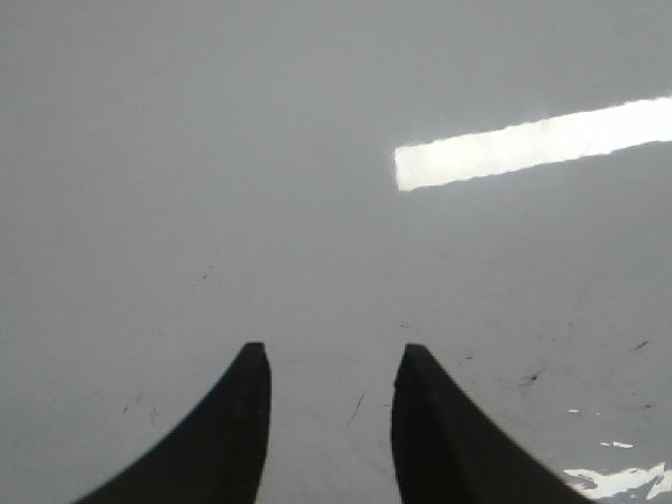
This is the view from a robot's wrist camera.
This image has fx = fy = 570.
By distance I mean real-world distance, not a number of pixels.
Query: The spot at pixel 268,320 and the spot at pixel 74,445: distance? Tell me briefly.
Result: About 0.106 metres, straight-line.
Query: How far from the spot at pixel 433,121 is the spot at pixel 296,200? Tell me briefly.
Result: About 0.085 metres, straight-line.
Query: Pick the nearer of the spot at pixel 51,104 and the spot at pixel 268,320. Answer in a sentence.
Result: The closer one is the spot at pixel 268,320.
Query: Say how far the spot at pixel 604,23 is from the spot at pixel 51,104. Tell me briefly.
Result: 0.315 metres
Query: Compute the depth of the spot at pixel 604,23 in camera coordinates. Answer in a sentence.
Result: It's roughly 0.315 metres from the lens.
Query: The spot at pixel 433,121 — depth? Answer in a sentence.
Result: It's roughly 0.307 metres from the lens.
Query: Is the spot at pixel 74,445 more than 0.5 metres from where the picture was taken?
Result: nope
